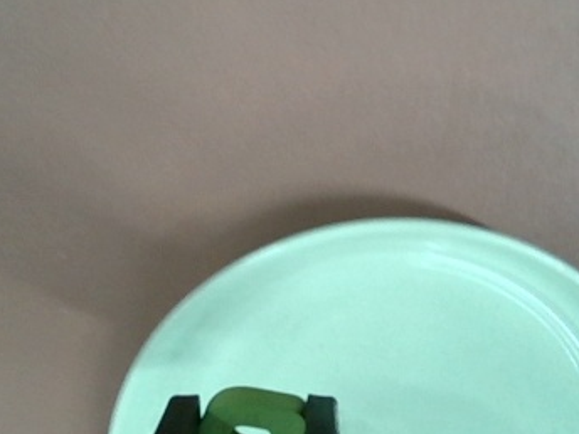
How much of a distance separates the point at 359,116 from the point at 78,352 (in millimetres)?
136

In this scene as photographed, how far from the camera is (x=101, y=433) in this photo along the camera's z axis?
0.832 ft

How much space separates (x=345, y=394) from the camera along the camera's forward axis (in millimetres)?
240

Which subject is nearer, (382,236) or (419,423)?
(382,236)

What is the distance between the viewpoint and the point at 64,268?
237 millimetres

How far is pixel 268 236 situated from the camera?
0.231 meters

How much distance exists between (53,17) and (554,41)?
0.165 m

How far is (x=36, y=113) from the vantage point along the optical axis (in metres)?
0.224

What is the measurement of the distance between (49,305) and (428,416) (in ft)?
0.479

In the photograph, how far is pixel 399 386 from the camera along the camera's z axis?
0.238 m

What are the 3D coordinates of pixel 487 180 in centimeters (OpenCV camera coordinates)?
(6.8, -1.2, 22.3)

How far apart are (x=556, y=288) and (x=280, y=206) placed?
3.77 inches

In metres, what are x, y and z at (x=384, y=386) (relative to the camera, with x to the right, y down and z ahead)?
(0.035, 0.062, 0.239)

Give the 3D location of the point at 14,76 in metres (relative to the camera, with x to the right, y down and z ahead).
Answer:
(-0.094, -0.048, 0.221)

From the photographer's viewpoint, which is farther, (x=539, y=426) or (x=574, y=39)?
(x=539, y=426)

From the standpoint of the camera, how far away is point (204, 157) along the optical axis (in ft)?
0.739

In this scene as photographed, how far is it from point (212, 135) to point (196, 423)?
104 millimetres

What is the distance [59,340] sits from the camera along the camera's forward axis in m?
0.245

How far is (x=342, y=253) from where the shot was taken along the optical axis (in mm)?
217

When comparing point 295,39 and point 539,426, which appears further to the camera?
point 539,426

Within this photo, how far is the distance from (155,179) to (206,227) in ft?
0.080
